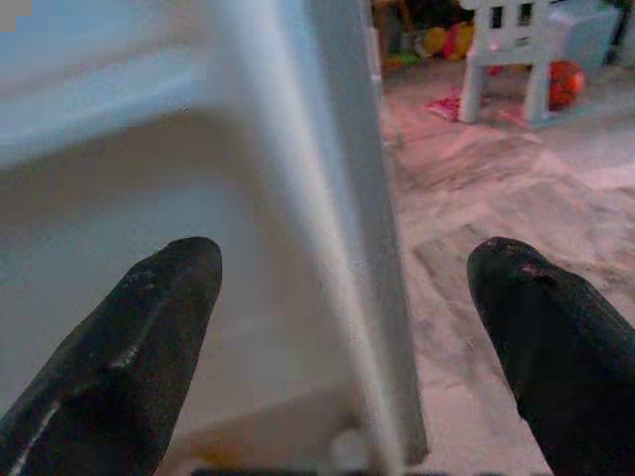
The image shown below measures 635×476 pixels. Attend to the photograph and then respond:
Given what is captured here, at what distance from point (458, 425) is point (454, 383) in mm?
91

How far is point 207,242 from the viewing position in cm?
9.8

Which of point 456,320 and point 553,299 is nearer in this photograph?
point 553,299

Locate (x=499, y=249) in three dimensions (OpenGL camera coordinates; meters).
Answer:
(0.041, -0.003, -0.094)

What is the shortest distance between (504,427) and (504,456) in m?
0.05

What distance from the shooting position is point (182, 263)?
80 mm

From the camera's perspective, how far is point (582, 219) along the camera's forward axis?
1136 mm

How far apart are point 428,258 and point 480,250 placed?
1077 mm

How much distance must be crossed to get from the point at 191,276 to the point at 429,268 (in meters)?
1.10

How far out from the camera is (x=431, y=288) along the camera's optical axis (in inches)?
41.98

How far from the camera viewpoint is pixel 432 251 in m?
1.16

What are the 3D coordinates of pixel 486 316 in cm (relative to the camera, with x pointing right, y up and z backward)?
(3.8, -1.9, -9.4)

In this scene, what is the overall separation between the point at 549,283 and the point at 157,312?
6.8 cm

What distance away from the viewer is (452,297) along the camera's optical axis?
1032mm

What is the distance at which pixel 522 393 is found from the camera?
7.8 cm

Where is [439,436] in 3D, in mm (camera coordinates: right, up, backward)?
(233, -403, -805)

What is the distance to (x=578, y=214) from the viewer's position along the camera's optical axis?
1153 mm

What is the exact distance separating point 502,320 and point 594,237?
120.9 centimetres

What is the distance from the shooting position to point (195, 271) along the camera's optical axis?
77 millimetres

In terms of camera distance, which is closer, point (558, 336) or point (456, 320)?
point (558, 336)
